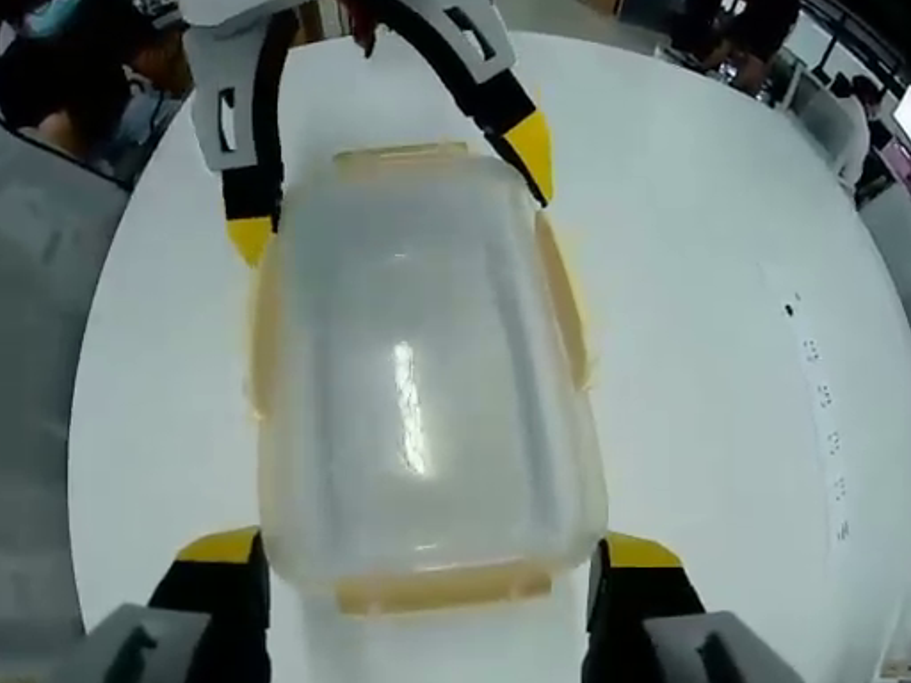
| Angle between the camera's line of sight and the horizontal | 66 deg |
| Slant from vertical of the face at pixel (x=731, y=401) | 90 deg |
